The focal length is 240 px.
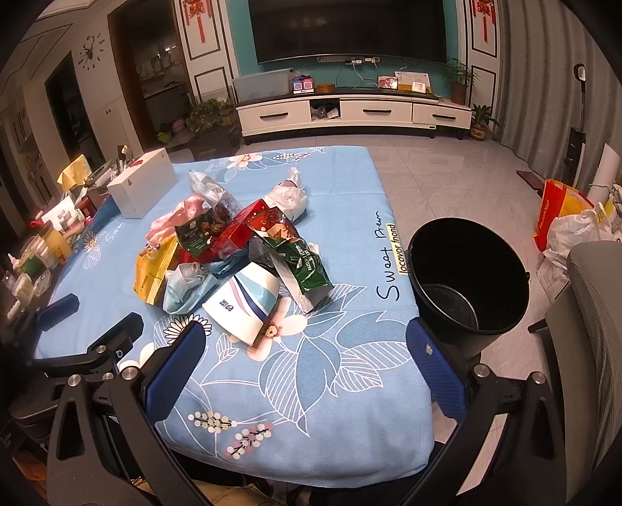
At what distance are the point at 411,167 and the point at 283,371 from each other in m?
1.495

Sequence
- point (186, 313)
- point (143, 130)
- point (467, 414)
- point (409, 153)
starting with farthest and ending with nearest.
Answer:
point (143, 130), point (409, 153), point (186, 313), point (467, 414)

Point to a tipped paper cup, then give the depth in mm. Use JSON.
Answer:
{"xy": [248, 301], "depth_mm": 270}

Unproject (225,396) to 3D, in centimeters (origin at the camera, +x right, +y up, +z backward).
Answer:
(-9.3, -16.2, -22.5)

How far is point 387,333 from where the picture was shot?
25.9 cm

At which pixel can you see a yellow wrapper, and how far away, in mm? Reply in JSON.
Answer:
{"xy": [154, 267], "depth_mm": 287}

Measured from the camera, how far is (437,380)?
0.074m

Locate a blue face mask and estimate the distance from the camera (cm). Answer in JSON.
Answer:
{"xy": [187, 287], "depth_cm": 29.3}

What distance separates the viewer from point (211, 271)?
12.99 inches

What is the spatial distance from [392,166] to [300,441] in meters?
1.530

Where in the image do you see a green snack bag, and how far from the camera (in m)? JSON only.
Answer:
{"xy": [303, 260], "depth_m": 0.272}

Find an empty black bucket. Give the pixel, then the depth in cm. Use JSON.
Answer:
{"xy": [470, 273], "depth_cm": 39.7}

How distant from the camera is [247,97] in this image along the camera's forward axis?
5.470 ft

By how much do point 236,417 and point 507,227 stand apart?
1.367m

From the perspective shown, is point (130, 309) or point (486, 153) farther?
point (486, 153)

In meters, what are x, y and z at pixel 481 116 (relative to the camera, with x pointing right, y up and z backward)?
(1.720, 1.350, -1.611)

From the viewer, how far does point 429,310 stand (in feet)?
0.878

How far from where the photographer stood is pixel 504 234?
89.3 cm

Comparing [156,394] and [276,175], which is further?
[276,175]

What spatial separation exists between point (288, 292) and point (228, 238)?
106 millimetres

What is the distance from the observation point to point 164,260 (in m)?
0.304

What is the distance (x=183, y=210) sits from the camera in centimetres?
34.3

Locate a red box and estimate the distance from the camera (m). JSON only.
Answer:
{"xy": [237, 230], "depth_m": 0.301}
